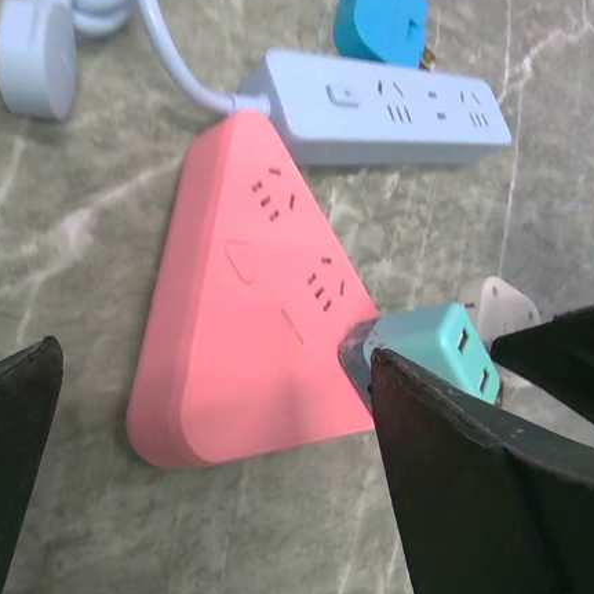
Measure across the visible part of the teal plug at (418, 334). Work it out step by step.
Physical size: about 4.2 cm
Opposite edges: (378, 322), (490, 358)
Size in the image = sqrt((490 - 378)^2 + (358 - 322)^2) = 118 px
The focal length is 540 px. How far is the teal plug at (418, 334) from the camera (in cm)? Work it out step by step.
Depth = focal length * physical size / size in the image = 540 * 4.2 / 118 = 19.2 cm
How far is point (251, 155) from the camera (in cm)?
20.5
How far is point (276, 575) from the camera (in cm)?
22.7
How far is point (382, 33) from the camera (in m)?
0.29
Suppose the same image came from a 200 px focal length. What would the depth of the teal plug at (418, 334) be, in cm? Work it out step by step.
Depth = focal length * physical size / size in the image = 200 * 4.2 / 118 = 7.1 cm
